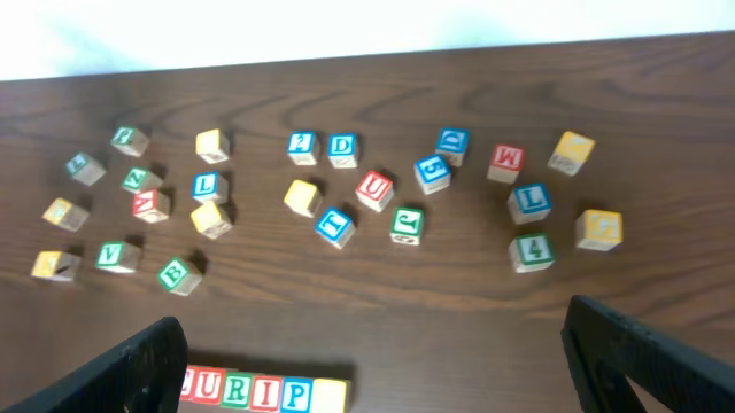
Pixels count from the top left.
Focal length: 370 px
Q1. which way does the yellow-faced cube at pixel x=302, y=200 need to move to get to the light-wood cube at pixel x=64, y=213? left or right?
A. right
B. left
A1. B

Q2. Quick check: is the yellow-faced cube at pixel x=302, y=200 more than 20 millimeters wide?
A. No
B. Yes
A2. B

